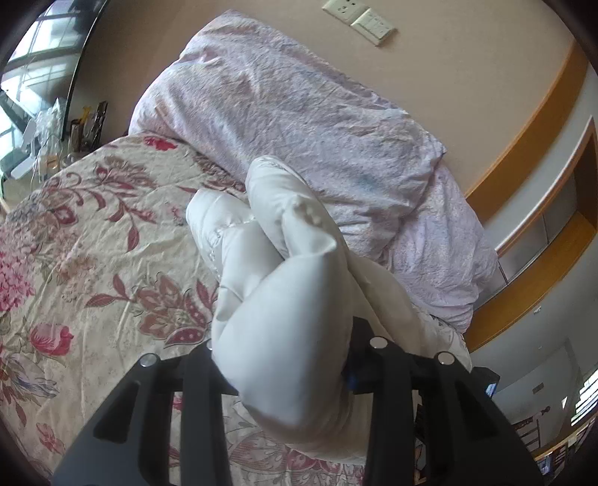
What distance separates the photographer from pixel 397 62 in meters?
0.399

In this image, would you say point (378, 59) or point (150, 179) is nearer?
point (150, 179)

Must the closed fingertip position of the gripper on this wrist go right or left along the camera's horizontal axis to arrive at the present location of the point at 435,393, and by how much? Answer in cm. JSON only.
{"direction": "right", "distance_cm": 4.7}

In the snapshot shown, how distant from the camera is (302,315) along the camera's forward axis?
0.219 feet

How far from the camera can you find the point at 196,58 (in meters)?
0.326

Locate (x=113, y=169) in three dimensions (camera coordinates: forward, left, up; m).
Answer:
(0.237, 0.264, 0.108)

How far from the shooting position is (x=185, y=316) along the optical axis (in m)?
0.199

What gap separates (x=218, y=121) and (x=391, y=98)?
42.2 cm

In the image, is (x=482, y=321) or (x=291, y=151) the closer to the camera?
(x=291, y=151)

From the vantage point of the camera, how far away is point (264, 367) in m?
0.066

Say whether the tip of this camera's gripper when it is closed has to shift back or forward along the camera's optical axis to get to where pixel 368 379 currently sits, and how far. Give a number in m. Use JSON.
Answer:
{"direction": "back", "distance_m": 0.063}

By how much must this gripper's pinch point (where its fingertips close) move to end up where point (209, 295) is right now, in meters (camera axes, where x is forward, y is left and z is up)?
(0.103, 0.096, -0.020)

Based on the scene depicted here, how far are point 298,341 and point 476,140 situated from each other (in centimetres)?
75.6

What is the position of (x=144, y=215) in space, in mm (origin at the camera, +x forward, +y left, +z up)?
(234, 188, 35)

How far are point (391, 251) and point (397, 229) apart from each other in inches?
2.17

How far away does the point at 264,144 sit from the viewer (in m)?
0.384

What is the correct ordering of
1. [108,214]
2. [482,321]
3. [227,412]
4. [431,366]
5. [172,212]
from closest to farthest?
[431,366]
[227,412]
[108,214]
[172,212]
[482,321]

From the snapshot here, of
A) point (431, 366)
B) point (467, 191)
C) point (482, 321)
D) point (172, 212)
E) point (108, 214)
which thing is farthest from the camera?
point (482, 321)

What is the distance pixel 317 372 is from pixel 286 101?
1.460 ft

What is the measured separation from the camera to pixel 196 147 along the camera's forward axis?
1.195 feet

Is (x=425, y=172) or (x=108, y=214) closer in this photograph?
(x=108, y=214)

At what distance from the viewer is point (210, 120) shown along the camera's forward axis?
347mm

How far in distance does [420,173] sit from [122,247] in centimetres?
56.3

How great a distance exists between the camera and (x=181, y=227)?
0.264 meters

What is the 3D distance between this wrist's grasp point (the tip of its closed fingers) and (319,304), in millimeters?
64

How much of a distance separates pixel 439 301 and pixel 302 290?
26.88 inches

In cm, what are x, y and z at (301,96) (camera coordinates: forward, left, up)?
(37.5, -0.7, 28.2)
